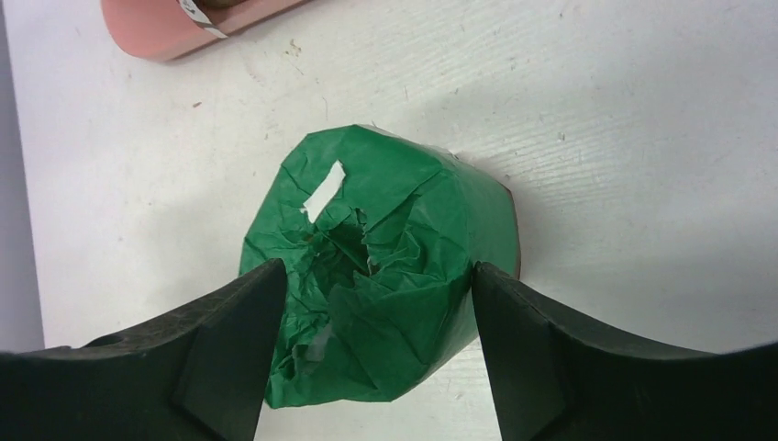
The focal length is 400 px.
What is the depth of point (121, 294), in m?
0.455
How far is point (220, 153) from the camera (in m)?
0.366
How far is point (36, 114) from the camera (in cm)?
55.6
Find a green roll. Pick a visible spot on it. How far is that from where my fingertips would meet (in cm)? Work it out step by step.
Where the fingertips would meet: pixel (377, 268), depth ~ 14.9 cm
Green roll: pixel (382, 216), depth ~ 14.3 cm
Forward = object depth - fingertip depth = 14.3 - 14.9 = -0.6 cm
Right of the fingertips ~ 0.2 cm
Down from the fingertips ~ -2.0 cm
Total distance = sqrt(forward**2 + right**2 + down**2) = sqrt((-0.6)**2 + 0.2**2 + (-2.0)**2) = 2.1 cm
